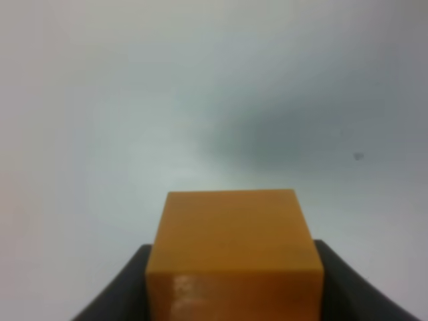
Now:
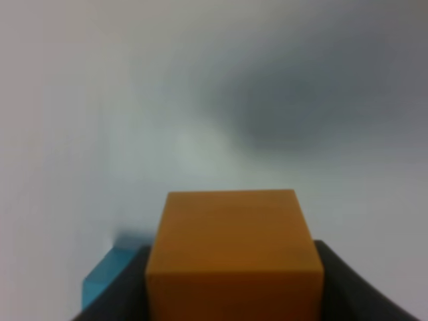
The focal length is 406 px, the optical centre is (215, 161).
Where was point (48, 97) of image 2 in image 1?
out of view
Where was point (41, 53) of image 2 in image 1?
out of view
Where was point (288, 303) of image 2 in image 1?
moved
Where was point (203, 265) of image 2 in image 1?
moved
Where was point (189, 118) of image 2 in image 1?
out of view
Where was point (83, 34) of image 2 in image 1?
out of view
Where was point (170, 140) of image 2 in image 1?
out of view
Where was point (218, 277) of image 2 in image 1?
moved
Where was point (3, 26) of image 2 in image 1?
out of view
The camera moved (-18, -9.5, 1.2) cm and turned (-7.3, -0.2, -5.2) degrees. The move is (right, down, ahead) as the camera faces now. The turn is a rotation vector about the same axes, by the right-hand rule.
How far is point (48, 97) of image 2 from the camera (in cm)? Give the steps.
Match in image 1: out of view, so can't triangulate
Depth by eye: about 21.6 cm
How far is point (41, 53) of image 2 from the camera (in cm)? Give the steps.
Match in image 1: out of view, so can't triangulate
Depth by eye: about 20.9 cm
